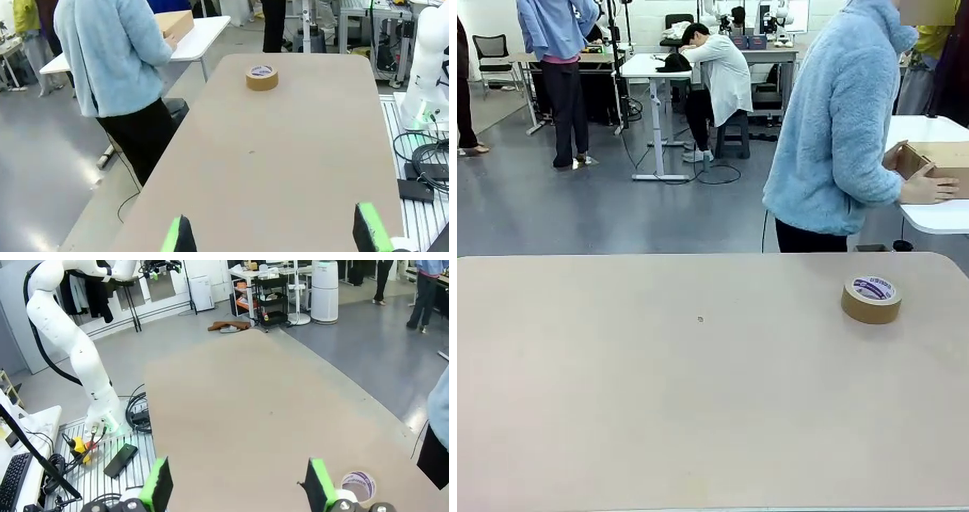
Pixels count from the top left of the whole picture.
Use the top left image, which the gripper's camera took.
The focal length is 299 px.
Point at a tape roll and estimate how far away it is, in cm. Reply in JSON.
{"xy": [261, 77], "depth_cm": 96.0}
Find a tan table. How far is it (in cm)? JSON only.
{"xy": [302, 178], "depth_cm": 67.0}
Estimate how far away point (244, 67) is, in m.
1.129
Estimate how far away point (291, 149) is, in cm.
74.8
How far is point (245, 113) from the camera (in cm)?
89.2
